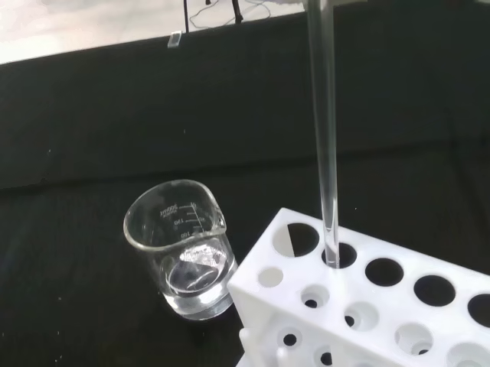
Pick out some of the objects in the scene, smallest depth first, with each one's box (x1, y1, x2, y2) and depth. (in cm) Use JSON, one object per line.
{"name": "white test tube rack", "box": [228, 209, 490, 367], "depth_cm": 26.1}
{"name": "glass beaker", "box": [123, 180, 237, 320], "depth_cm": 38.9}

